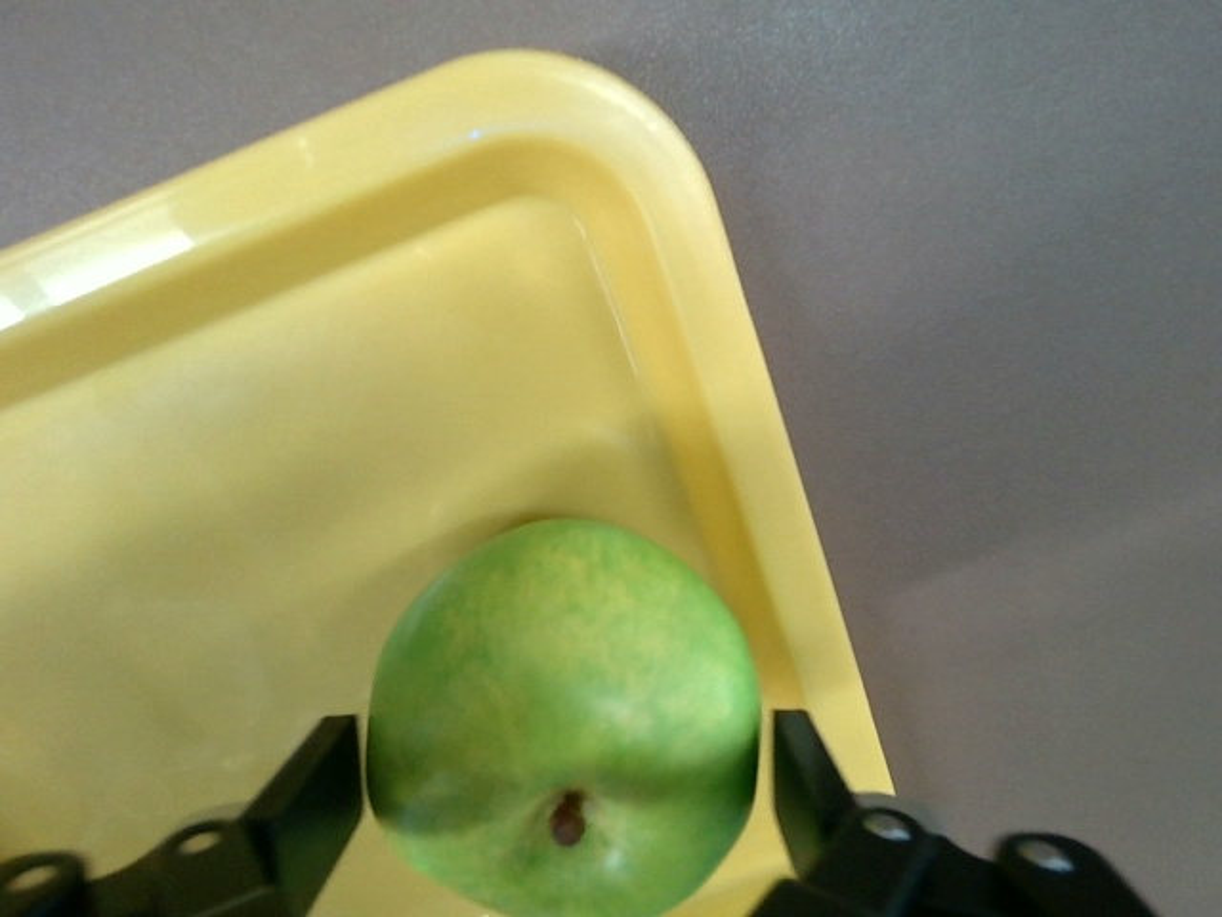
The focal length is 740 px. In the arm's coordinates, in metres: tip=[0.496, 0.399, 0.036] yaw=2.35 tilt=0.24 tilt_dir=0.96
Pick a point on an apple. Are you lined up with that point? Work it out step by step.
Apple: pixel (566, 717)
Spot straight below the gripper: (566, 730)
Gap right in the picture ≈ 0.001 m
Gap up in the picture ≈ 0.028 m
Picture right, in the arm's axes = (cos(yaw), sin(yaw)) = (cos(2.35), sin(2.35)) = (-0.703, 0.711)
Picture up, in the arm's axes = (-sin(yaw), cos(yaw)) = (-0.711, -0.703)
Move = gap right × picture right + gap up × picture up = 0.001 × (-0.703, 0.711) + 0.028 × (-0.711, -0.703) = (-0.021, -0.019) m
New position = tip + move = (0.496, 0.399) + (-0.021, -0.019) = (0.475, 0.380) m
Distance to move = √((-0.021)² + (-0.019)²) = 0.028 m
Lined up (within 0.02 m)? 0.028 ≥ 0.02, so no
